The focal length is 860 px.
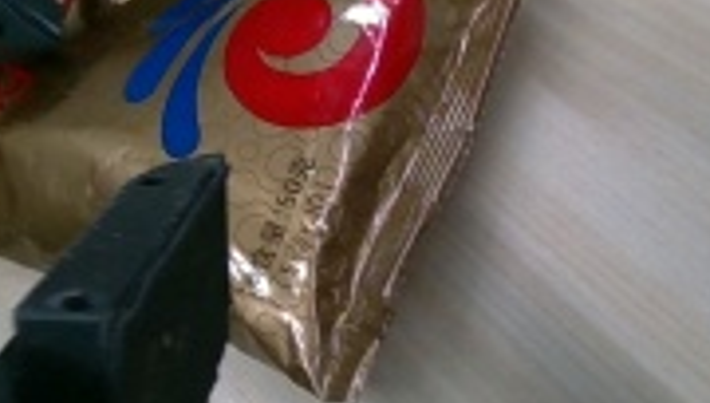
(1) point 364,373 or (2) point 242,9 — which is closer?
(1) point 364,373

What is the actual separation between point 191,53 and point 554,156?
7.6 cm

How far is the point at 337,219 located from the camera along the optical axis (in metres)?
0.152

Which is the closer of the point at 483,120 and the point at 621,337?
the point at 621,337

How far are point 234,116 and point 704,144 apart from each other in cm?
9.0

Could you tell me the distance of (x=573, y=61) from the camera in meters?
0.176

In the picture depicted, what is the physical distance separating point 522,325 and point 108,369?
10.5cm

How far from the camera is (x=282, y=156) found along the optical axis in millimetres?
157

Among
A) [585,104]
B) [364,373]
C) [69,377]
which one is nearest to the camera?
[69,377]

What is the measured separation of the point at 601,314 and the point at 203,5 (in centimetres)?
10.1

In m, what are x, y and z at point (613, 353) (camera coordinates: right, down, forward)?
(0.046, 0.027, 0.153)

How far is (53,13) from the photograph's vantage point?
180 mm

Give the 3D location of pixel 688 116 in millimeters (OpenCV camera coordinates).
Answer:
(65, -17, 164)

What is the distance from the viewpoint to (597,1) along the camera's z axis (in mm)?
180

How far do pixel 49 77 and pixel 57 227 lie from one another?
1.36 inches

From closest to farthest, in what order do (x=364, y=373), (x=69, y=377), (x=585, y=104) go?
(x=69, y=377)
(x=364, y=373)
(x=585, y=104)

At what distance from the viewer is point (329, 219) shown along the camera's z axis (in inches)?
5.97

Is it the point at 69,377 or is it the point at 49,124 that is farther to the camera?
the point at 49,124

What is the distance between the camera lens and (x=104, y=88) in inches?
7.05

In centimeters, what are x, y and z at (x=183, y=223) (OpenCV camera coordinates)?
(-1.6, 0.2, 8.4)

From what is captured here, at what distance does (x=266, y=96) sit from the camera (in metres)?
0.163

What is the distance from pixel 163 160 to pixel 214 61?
0.87 inches

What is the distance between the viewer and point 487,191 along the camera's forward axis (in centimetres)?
17.1
